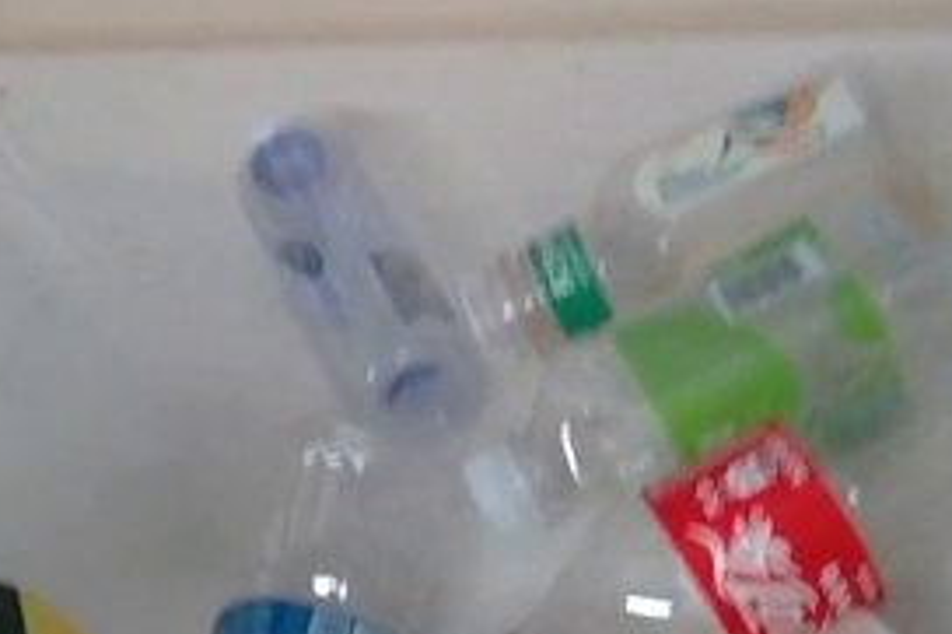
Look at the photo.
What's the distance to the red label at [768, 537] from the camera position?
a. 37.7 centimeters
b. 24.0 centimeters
a. 37.7 centimeters
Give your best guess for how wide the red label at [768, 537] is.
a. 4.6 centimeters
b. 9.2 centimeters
a. 4.6 centimeters
